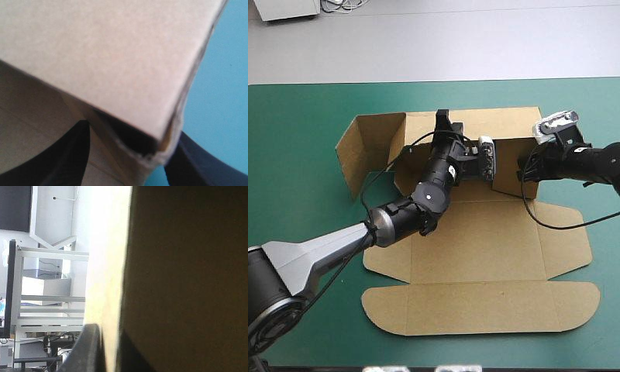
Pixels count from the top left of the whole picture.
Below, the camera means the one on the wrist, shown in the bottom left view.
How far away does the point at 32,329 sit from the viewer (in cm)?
278.4

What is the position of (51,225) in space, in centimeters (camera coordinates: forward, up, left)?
(500.3, 96.9, 130.1)

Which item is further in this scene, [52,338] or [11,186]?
[11,186]

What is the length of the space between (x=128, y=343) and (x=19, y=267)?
2.51 metres

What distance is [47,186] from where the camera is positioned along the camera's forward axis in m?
4.95

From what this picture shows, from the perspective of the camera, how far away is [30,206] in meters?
4.73

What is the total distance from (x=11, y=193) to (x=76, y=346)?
16.720ft

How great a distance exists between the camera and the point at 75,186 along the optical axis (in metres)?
5.12

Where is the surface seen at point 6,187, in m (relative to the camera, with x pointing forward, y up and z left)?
(4.574, 1.519, 1.939)

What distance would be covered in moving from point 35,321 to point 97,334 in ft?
9.37

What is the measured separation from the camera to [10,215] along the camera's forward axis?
4620mm

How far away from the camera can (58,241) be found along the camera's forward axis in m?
5.09

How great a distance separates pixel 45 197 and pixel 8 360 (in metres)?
3.07

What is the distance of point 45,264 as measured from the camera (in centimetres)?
519.9

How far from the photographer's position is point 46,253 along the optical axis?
2661 mm
